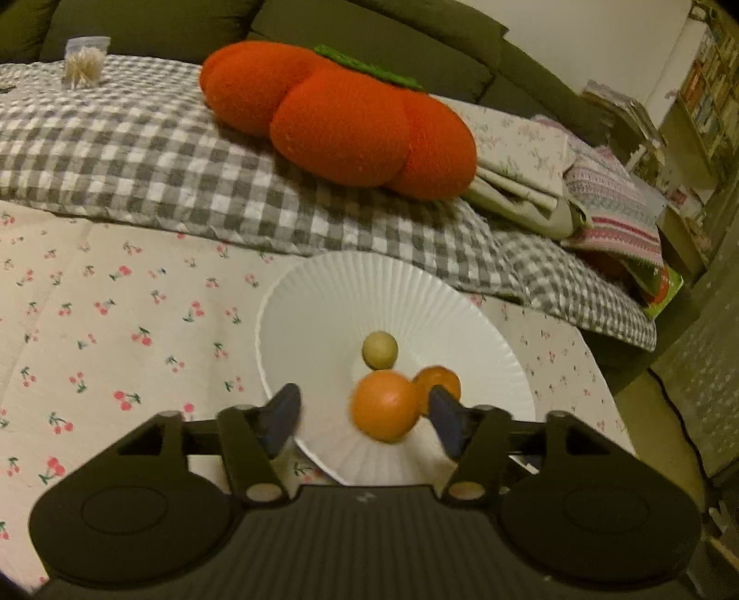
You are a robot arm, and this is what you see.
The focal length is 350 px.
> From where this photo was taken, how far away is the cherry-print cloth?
About 188 mm.
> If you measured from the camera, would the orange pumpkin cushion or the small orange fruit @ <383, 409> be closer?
The small orange fruit.
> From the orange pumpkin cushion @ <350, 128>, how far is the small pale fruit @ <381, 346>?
About 184 mm.
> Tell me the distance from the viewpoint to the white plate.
About 236 mm.
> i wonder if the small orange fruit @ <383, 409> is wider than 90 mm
No.
